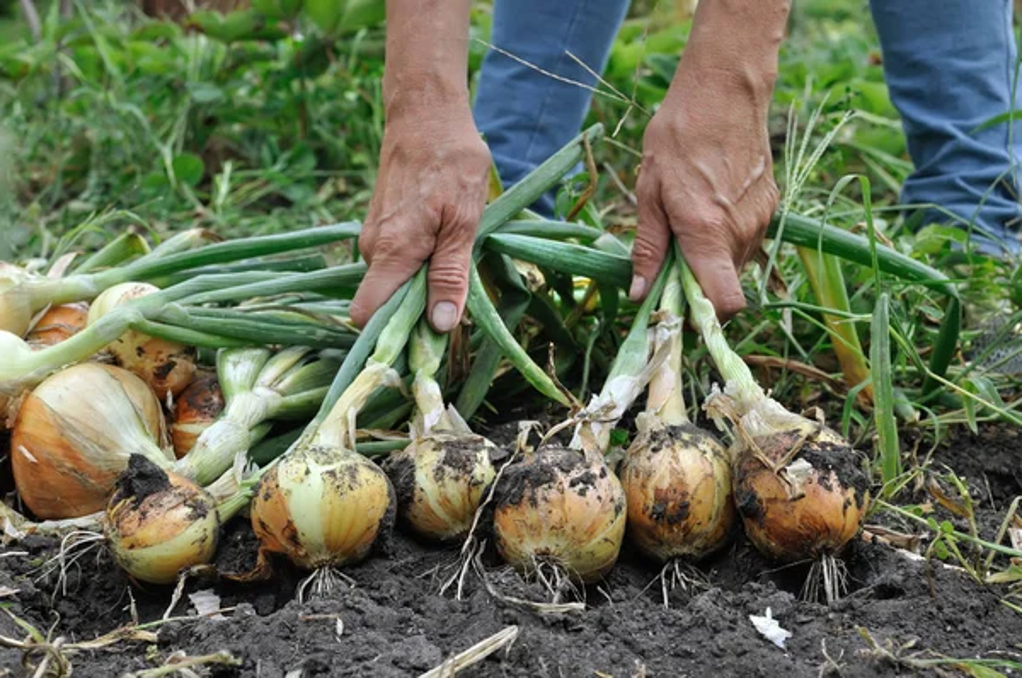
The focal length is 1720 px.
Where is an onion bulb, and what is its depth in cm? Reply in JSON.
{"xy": [82, 438], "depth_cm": 103.2}
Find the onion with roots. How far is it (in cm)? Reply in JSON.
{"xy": [782, 462], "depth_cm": 95.8}
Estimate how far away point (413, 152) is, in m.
1.127
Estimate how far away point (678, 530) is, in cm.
97.0
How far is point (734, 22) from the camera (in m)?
1.118
